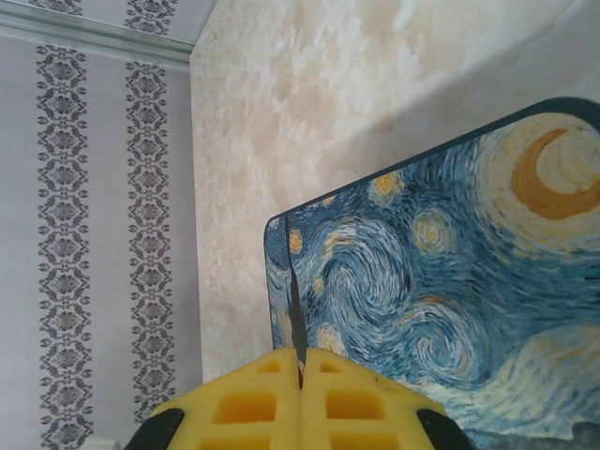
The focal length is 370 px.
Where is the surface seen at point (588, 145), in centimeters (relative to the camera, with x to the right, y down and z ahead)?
(5.9, -1.7, 7.5)

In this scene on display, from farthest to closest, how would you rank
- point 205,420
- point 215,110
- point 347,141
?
point 215,110, point 347,141, point 205,420

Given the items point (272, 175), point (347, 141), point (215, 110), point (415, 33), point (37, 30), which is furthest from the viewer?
point (37, 30)

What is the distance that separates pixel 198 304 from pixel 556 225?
0.678 meters

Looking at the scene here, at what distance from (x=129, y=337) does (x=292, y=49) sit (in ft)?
1.778

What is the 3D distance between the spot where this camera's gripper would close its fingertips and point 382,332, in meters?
0.047

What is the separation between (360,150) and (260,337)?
25.3 cm

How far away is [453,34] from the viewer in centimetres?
18.9

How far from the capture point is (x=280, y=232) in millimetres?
198

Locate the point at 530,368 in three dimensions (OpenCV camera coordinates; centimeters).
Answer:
(5.4, 3.3, 8.6)

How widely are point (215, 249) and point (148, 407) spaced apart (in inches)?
12.75

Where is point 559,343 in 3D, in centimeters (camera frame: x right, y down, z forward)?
(5.7, 2.5, 8.1)

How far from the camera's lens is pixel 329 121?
287 millimetres

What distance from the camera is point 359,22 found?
25.3 centimetres

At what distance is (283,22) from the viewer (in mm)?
350

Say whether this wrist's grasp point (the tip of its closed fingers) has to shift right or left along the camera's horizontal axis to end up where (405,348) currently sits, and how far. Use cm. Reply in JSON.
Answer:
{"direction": "right", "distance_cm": 3.4}

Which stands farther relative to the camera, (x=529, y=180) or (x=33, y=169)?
(x=33, y=169)

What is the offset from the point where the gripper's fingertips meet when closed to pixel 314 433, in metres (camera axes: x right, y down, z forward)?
(0.002, -0.004, -0.036)

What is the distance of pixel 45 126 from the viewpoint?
594 millimetres

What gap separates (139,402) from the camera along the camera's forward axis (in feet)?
2.071

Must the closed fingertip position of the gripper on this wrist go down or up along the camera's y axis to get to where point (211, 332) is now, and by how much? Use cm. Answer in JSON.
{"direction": "down", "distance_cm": 12.7}

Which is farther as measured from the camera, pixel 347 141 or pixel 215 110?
pixel 215 110

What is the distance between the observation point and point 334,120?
0.926ft

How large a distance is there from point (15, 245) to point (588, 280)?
69.9cm

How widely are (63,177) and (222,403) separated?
0.664 metres

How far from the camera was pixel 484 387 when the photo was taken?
3.82 inches

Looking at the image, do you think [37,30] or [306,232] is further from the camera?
[37,30]
